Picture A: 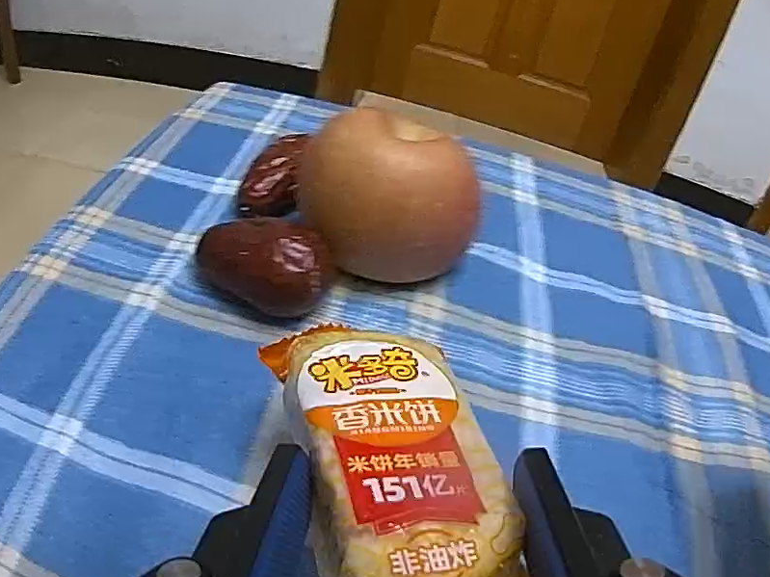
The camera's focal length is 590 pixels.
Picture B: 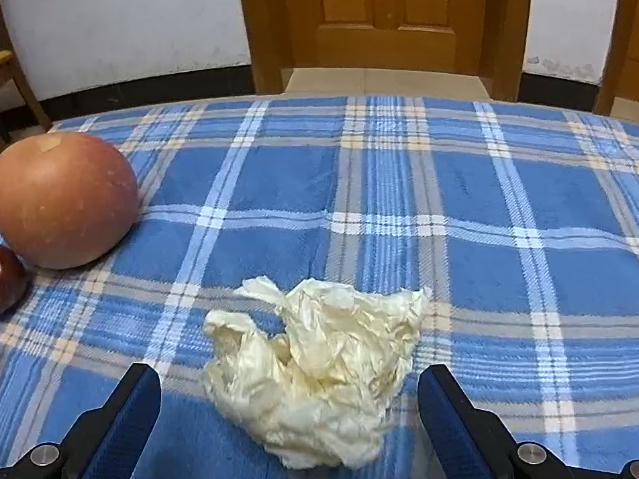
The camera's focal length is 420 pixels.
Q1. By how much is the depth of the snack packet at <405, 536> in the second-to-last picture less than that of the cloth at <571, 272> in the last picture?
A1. 2.1 in

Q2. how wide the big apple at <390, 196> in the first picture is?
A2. 2.9 in

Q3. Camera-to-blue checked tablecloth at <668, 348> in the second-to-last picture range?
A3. 10.1 in

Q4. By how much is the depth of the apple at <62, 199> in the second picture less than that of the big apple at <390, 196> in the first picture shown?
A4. 2.0 in

